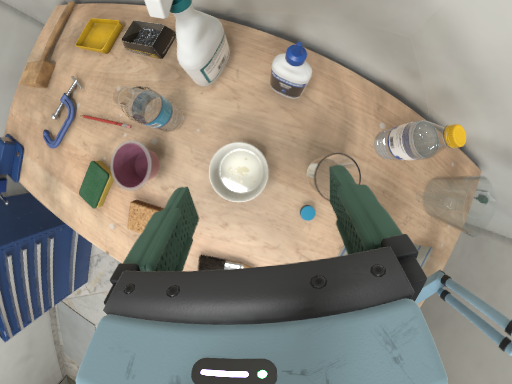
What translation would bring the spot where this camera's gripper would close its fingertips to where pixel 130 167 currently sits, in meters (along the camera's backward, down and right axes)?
(-0.249, -0.050, -0.252)

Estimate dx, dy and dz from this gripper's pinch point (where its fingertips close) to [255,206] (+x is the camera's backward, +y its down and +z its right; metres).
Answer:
(-0.291, 0.027, -0.004)

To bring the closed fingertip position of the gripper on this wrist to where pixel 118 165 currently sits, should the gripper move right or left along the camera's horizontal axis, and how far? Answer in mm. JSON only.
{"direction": "left", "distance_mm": 258}

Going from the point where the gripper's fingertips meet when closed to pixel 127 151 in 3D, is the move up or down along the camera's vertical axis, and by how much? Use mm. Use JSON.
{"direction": "up", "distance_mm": 77}

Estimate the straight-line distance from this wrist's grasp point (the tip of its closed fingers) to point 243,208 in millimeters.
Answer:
295

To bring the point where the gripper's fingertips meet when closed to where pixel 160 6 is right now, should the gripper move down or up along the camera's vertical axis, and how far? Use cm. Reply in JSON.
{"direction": "up", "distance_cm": 20.0}

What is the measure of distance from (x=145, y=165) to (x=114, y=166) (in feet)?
0.271

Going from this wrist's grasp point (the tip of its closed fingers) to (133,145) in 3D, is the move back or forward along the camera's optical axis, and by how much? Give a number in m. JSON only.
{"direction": "forward", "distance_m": 0.209}

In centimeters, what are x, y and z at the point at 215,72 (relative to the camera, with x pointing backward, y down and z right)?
(-38.3, -22.5, -7.6)

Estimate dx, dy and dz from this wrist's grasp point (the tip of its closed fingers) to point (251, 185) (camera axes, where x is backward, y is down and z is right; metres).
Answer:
(-0.262, -0.013, -0.011)

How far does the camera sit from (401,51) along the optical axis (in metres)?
0.278

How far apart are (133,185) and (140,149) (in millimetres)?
75

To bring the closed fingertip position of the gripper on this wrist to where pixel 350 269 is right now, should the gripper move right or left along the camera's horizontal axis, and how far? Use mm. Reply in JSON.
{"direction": "right", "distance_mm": 24}

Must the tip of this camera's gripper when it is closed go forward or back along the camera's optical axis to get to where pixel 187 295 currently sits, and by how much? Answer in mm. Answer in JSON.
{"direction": "back", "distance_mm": 93}

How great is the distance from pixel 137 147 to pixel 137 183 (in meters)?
0.067

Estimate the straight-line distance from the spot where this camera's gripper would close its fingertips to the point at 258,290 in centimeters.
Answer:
9.8

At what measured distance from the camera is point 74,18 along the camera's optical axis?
1.297 feet

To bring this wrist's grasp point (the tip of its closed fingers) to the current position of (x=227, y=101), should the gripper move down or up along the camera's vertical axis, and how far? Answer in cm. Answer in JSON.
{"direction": "up", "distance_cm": 18.0}

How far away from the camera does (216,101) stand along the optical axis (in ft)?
1.387

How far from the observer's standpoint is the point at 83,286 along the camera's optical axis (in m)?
1.470
